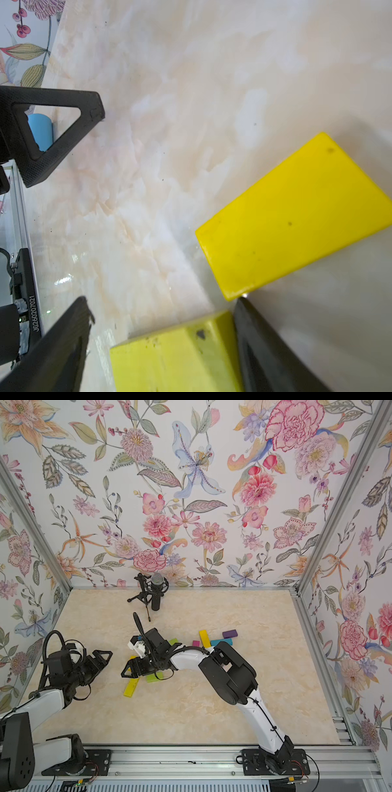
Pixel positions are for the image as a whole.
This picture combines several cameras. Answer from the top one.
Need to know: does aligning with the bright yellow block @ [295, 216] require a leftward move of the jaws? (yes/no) No
